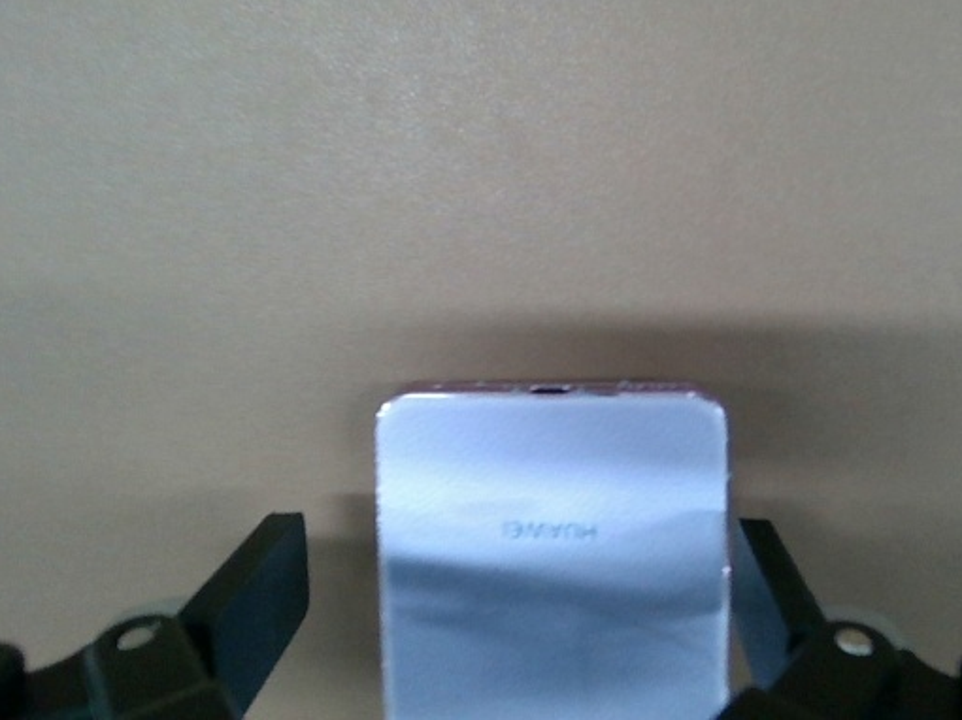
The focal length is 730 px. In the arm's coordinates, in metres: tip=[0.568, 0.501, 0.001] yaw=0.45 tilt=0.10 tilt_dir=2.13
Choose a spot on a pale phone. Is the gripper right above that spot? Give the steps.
Pale phone: pixel (553, 560)
Going straight down, the gripper lands at: (526, 536)
Offset right in the image ≈ 0.006 m
Offset up in the image ≈ 0.001 m
Image right, in the arm's axes = (cos(yaw), sin(yaw)) = (cos(0.45), sin(0.45)) = (0.900, 0.435)
Image up, in the arm's axes = (-sin(yaw), cos(yaw)) = (-0.435, 0.900)
Move = offset right * image right + offset up * image up = 0.006 * (0.900, 0.435) + 0.001 * (-0.435, 0.900) = (0.005, 0.004) m
Goal = tip + move = (0.568, 0.501) + (0.005, 0.004) = (0.573, 0.505) m
Distance to move = sqrt(0.005^2 + 0.004^2) = 0.006 m
Lined up (within 0.02 m)? 0.006 < 0.02, so yes
